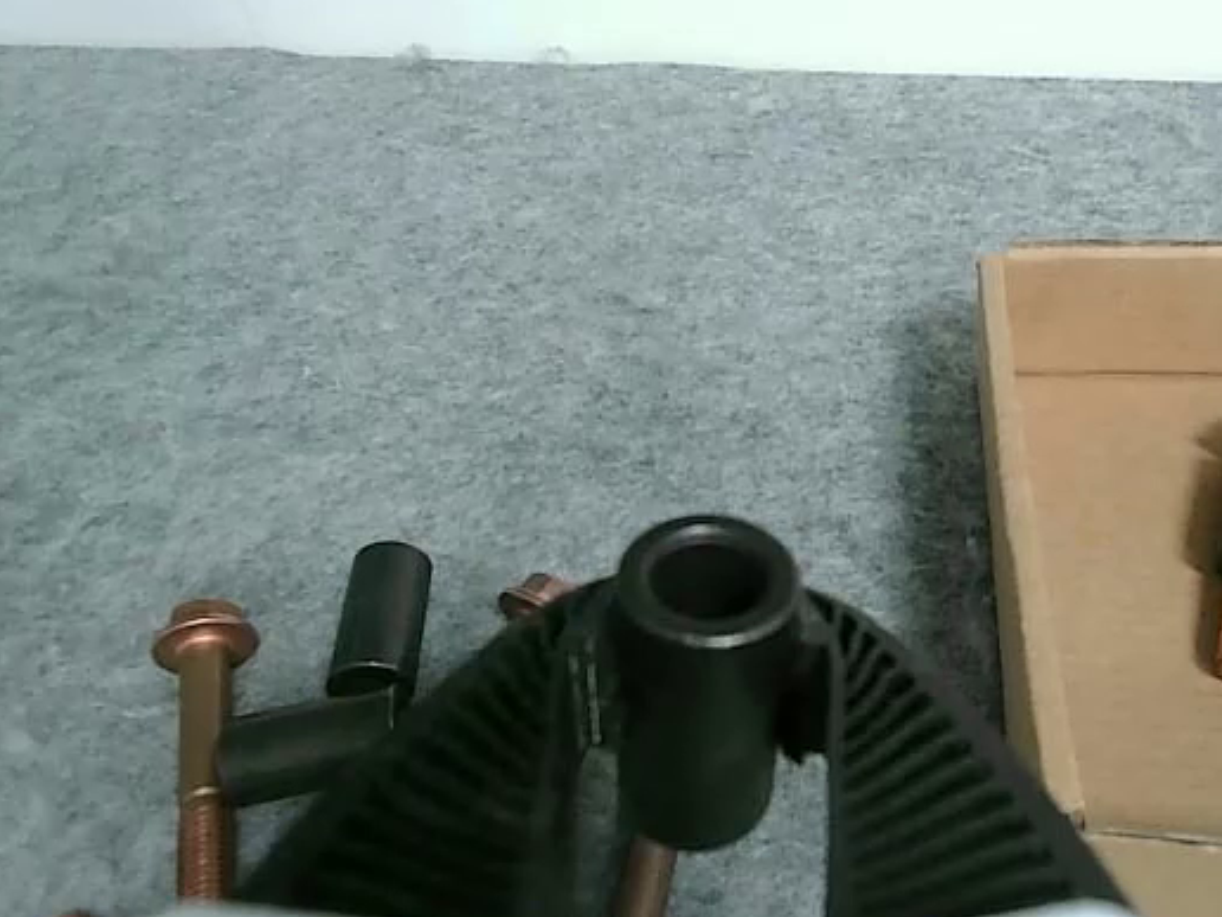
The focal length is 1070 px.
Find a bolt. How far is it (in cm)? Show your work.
Pixel: (209, 638)
Edges: (179, 894), (209, 599)
Size in the image = sqrt((209 - 179)^2 + (894 - 599)^2) = 297 px
Physical size: about 6.1 cm
Distance = focal length * physical size / size in the image = 1070 * 6.1 / 297 = 22.0 cm
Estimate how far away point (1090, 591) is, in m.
0.240
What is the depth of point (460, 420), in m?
0.295
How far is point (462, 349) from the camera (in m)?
0.318
